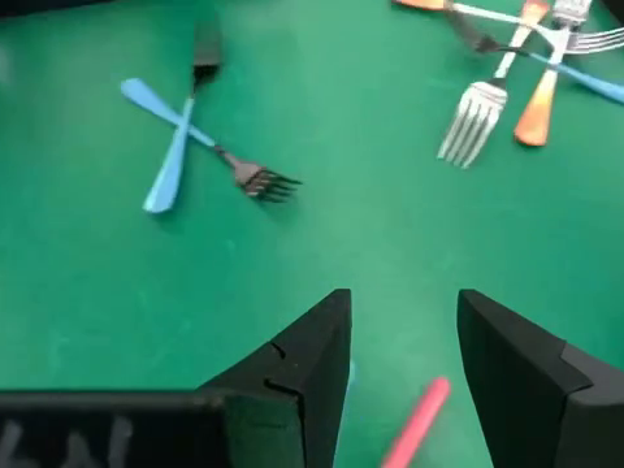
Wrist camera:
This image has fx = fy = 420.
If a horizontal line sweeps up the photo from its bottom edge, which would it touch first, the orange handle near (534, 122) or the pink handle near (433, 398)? the pink handle
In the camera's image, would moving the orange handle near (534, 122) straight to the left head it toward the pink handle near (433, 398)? yes
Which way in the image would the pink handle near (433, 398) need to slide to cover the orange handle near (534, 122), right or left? right
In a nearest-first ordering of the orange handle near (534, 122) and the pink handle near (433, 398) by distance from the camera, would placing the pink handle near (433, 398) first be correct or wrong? correct
